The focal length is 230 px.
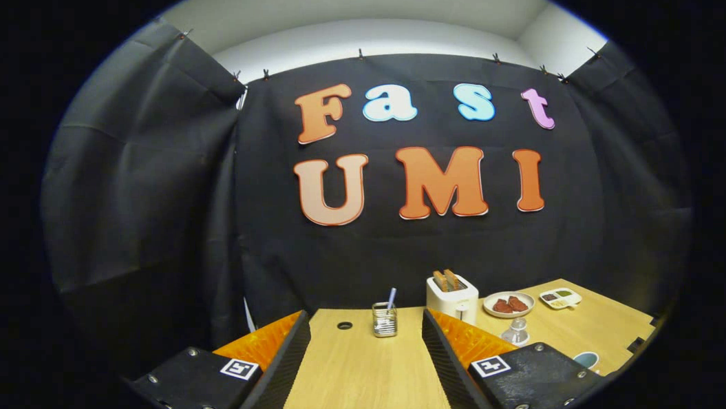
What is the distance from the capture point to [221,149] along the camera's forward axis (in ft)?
2.777

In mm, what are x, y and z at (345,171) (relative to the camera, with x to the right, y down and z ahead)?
(-69, -148, 860)

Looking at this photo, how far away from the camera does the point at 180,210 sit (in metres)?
0.589

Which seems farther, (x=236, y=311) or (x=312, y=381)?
(x=236, y=311)

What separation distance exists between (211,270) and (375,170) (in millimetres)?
779

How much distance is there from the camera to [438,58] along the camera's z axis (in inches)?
35.74

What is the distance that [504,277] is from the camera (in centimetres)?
76.6

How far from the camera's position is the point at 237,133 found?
3.081 feet

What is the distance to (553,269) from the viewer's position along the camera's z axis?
2.461 feet

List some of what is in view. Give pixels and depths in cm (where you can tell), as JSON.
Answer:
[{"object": "small clear glass vessel", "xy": [515, 331]}, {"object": "small divided dish", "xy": [559, 297]}, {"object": "wooden table", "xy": [360, 390]}, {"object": "straw", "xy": [391, 299], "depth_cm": 64.9}]

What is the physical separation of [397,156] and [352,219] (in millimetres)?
326

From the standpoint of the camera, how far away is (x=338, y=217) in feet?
2.771

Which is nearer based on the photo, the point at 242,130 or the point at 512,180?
the point at 512,180

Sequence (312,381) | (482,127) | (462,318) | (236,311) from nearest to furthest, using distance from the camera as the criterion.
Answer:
(312,381) → (462,318) → (236,311) → (482,127)

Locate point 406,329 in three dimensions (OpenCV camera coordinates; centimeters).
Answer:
(13.2, 43.2, 57.7)

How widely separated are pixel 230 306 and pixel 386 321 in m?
0.616

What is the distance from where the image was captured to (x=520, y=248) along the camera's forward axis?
30.50 inches

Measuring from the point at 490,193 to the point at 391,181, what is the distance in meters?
0.406
